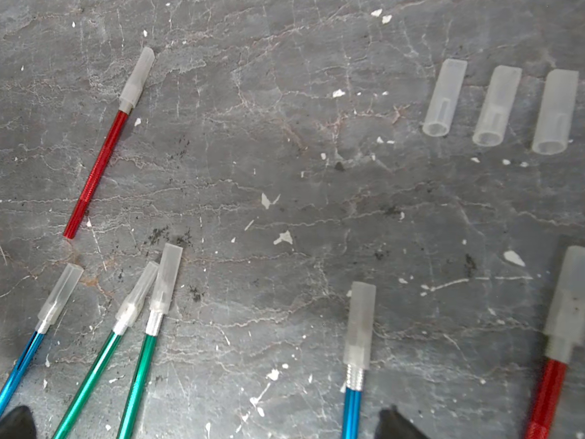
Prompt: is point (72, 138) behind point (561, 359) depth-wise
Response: yes

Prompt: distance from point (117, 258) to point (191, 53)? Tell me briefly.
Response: Around 14.7 centimeters.

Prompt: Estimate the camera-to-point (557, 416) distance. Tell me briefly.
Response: Depth: 18.5 centimeters.

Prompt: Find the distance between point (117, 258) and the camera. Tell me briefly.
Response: 21.2 centimeters.

